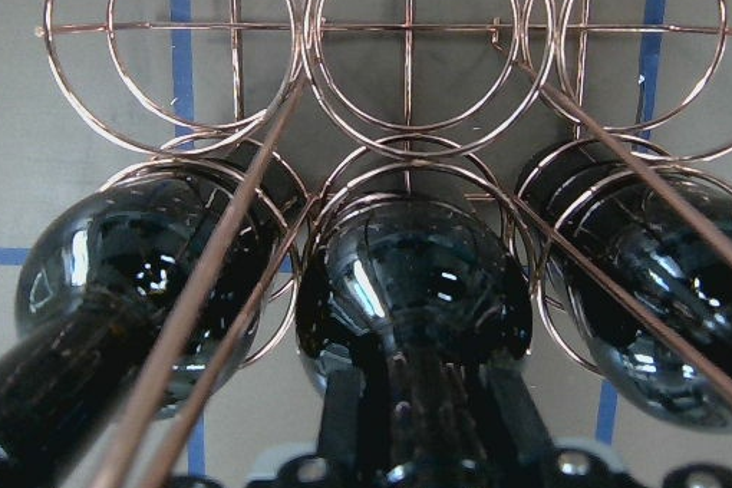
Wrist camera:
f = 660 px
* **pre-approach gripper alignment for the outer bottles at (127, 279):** left 0.077 m, then up 0.027 m
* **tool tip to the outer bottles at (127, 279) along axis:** 0.018 m
